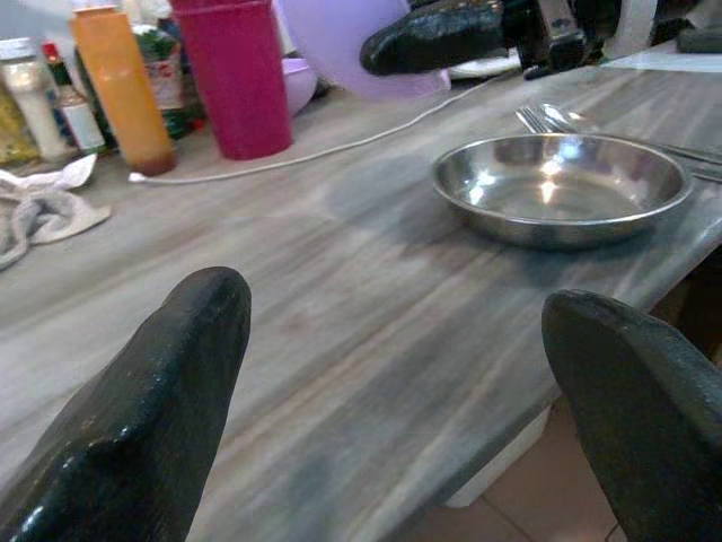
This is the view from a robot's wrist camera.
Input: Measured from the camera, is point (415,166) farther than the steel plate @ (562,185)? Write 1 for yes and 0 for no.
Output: 1
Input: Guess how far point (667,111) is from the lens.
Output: 48.9 cm
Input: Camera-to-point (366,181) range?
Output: 40.4 cm
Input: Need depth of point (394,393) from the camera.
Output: 20.1 cm
